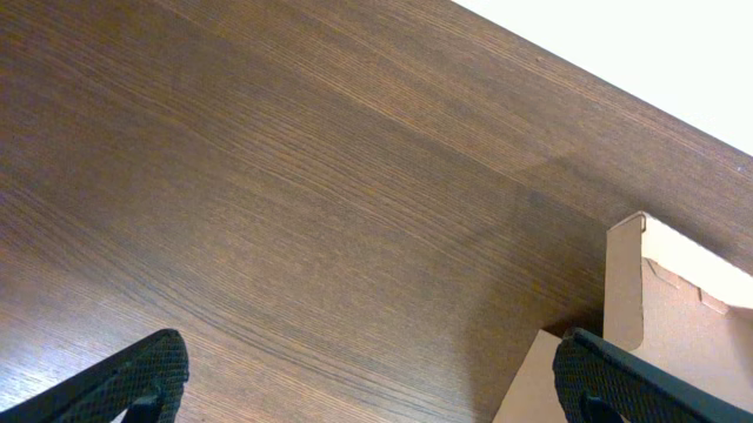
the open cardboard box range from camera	37.0 cm.
